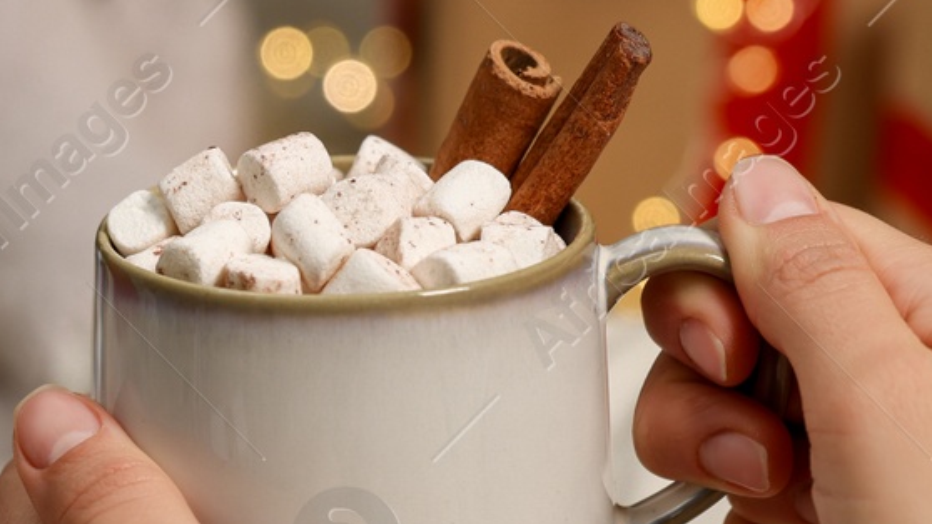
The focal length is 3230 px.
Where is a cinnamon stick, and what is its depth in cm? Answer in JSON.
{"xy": [582, 125], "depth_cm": 60.7}
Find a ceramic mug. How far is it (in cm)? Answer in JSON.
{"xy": [401, 454], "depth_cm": 57.7}
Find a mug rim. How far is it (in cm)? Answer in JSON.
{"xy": [374, 299], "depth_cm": 56.6}
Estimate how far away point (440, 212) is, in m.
0.60
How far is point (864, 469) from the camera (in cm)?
58.3
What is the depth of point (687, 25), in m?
1.32
